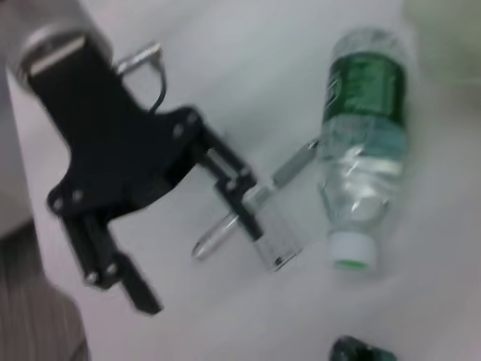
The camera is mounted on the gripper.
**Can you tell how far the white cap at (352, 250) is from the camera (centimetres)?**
Approximately 34.0 centimetres.

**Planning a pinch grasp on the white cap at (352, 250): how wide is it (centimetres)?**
Approximately 3.0 centimetres.

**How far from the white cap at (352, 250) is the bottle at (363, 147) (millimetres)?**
Approximately 66 millimetres.

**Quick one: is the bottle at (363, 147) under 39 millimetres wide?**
No.

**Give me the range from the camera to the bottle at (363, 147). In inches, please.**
Approximately 14.2 inches.

